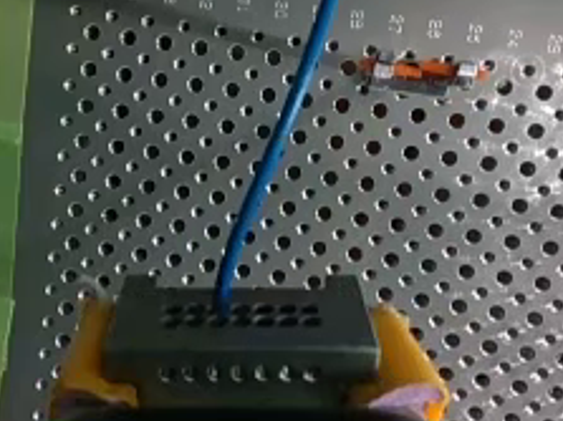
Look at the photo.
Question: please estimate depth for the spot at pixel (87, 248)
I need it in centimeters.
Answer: About 43.1 centimeters.

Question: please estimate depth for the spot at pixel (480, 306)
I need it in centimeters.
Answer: About 42.5 centimeters.

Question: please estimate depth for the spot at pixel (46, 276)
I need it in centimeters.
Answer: About 43.6 centimeters.

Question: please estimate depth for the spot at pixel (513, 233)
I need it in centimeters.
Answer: About 41.7 centimeters.

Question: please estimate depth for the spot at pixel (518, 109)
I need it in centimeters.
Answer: About 40.8 centimeters.

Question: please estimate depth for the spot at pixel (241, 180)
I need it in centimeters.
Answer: About 42.6 centimeters.

